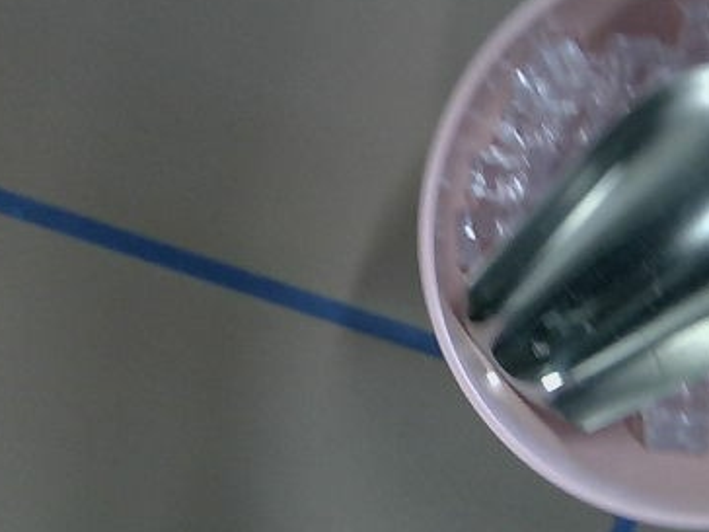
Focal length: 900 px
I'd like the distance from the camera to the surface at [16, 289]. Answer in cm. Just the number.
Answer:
38.3
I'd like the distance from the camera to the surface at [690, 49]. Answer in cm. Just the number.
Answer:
33.6
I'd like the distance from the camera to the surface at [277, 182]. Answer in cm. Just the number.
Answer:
38.1
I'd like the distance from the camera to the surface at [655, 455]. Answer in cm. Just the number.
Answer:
34.3
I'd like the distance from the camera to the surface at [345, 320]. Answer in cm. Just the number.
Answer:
38.7
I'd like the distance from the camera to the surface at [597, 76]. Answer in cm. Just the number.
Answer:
33.9
